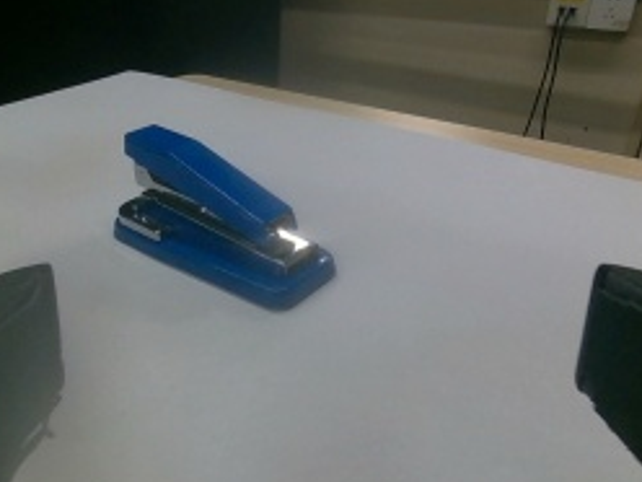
The estimated distance from the stapler at (x=221, y=213) to the spot at (x=40, y=234) is 0.129 m.
In this photo, of the stapler at (x=221, y=213) and the spot at (x=304, y=125), the one closer to the camera is the stapler at (x=221, y=213).
The real-world distance between the spot at (x=521, y=361) and the spot at (x=477, y=431) is approximately 0.047 m.
Comparing the spot at (x=172, y=34) and the spot at (x=221, y=371), the smaller distance from the camera belongs to the spot at (x=221, y=371).
The photo places the spot at (x=472, y=449) at a depth of 0.200 m.
